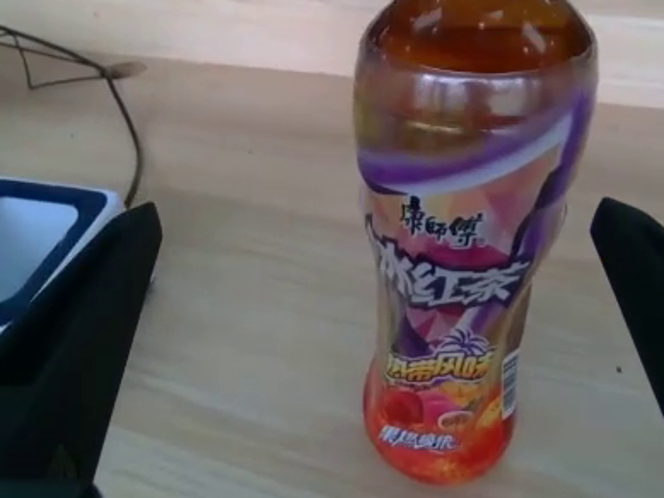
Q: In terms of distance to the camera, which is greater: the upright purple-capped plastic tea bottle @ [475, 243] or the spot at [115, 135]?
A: The spot at [115, 135] is further.
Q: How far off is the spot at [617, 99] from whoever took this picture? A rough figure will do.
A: Estimated at 45 cm.
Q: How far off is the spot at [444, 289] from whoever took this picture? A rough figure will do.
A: The depth is 16 cm.
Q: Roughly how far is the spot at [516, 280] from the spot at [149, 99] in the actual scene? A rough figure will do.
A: Around 47 cm, point to point.
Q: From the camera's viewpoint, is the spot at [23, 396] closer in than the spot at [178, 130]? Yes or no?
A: Yes.
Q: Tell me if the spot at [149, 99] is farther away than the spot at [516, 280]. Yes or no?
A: Yes.
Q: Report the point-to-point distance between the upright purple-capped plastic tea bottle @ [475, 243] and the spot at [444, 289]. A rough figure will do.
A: Straight line: 2 cm.
